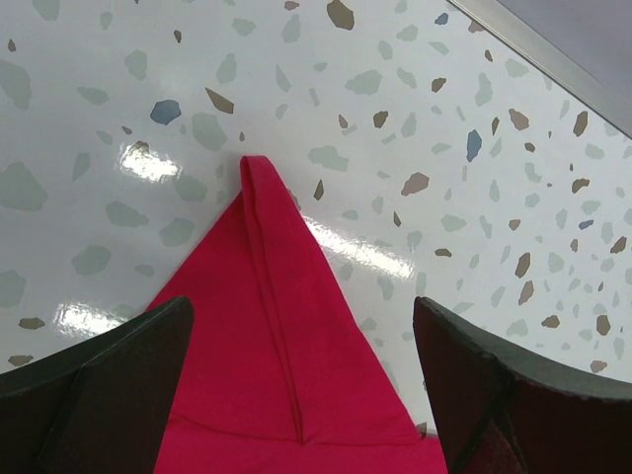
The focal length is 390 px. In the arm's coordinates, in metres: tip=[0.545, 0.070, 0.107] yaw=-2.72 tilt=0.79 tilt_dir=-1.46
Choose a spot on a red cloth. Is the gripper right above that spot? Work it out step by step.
Red cloth: at (286, 390)
Where the gripper would land: (264, 267)
Gap right in the image ≈ 0.014 m
Gap up in the image ≈ -0.081 m
Image right, in the arm's axes = (cos(yaw), sin(yaw)) = (cos(-2.72), sin(-2.72)) = (-0.912, -0.409)
Image up, in the arm's axes = (-sin(yaw), cos(yaw)) = (0.409, -0.912)
Move = gap right * image right + gap up * image up = 0.014 * (-0.912, -0.409) + (-0.081) * (0.409, -0.912) = (-0.046, 0.068) m
Goal = tip + move = (0.545, 0.070) + (-0.046, 0.068) = (0.499, 0.138) m
Length of the move = sqrt((-0.046)^2 + 0.068^2) = 0.082 m
Lined up (within 0.02 m)? 0.082 >= 0.02, so no
